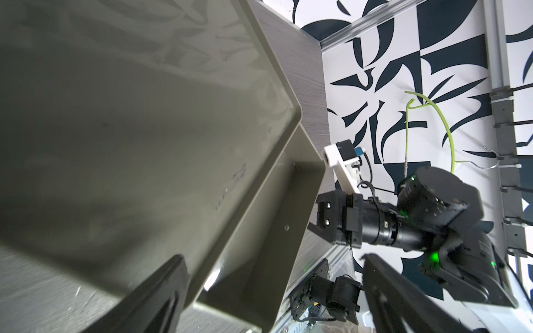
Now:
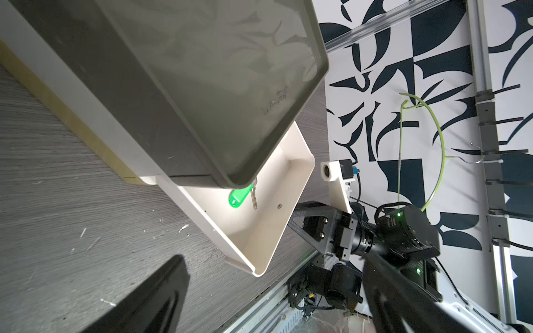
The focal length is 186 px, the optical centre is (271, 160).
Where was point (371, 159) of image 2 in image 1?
[376, 161]
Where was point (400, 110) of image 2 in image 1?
[406, 109]
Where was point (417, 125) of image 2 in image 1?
[425, 125]
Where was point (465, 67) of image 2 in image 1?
[478, 59]
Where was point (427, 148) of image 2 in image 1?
[436, 150]
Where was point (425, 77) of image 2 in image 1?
[433, 72]
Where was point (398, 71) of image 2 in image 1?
[403, 66]
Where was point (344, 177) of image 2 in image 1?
moved
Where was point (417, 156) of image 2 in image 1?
[425, 158]
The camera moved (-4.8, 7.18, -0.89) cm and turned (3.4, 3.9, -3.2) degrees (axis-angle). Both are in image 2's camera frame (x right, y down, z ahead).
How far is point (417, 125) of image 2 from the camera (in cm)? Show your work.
In image 1: (425, 125)
Lens distortion: small
With the camera's turn undone = (425, 125) rotated by (-3.4, -3.9, 3.2) degrees = (405, 146)
Shift in y = 146 - 125 = 21 px
Pixels from centre = 146 - 160 = -14 px
Depth = (focal length * move down - pixels from centre * move ahead) / shift = (186 * 7.18 - (-14) * (-0.89)) / 21 = (1335.48 - 12.46) / 21 = 1323.02 / 21 = 63.0 cm
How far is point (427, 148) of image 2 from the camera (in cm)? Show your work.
In image 1: (436, 150)
Lens distortion: small
With the camera's turn undone = (436, 150) rotated by (-3.4, -3.9, 3.2) degrees = (415, 170)
Shift in y = 170 - 148 = 22 px
Pixels from centre = 170 - 160 = 10 px
Depth = (focal length * move down - pixels from centre * move ahead) / shift = (186 * 7.18 - 10 * (-0.89)) / 22 = (1335.48 - (-8.9)) / 22 = 1344.38 / 22 = 61.1 cm
